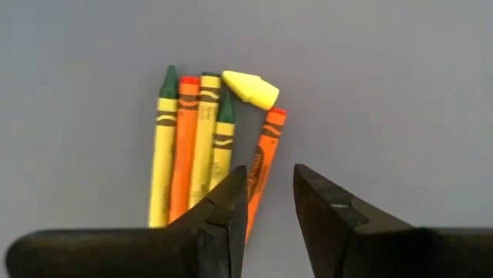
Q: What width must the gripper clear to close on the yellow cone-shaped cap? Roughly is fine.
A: Best guess: 1 centimetre.
